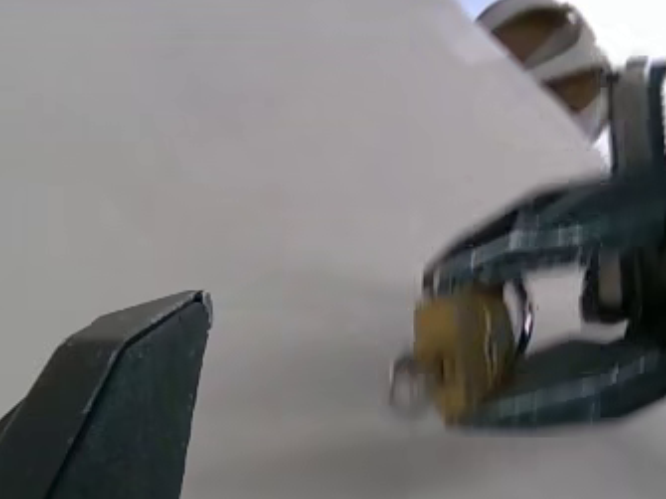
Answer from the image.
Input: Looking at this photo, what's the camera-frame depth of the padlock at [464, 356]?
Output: Close to 14.6 centimetres.
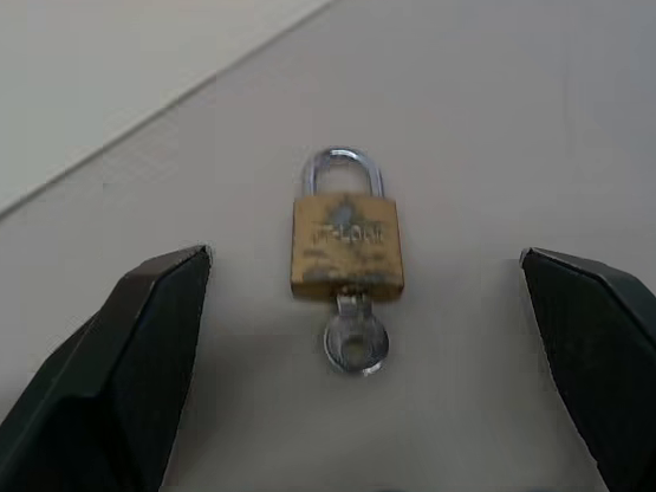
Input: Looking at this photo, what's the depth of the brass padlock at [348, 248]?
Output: Close to 9.5 centimetres.
